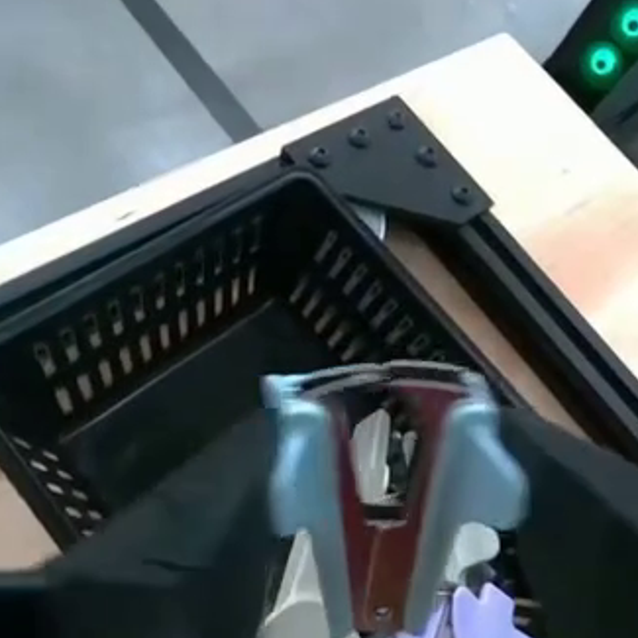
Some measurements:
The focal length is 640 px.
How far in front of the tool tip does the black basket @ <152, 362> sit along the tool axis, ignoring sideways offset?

Roughly 89 mm ahead of the tips.

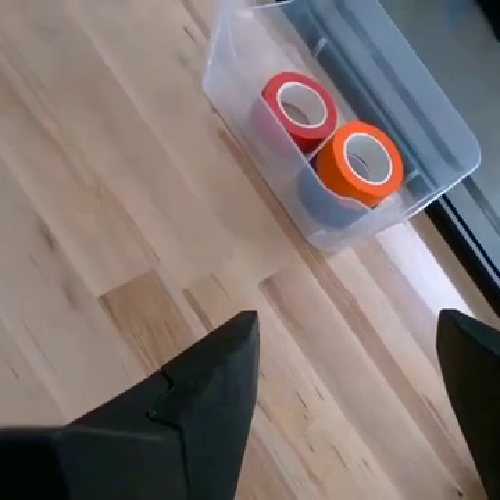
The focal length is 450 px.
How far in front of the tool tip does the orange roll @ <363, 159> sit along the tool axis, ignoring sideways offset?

Roughly 246 mm ahead of the tips.

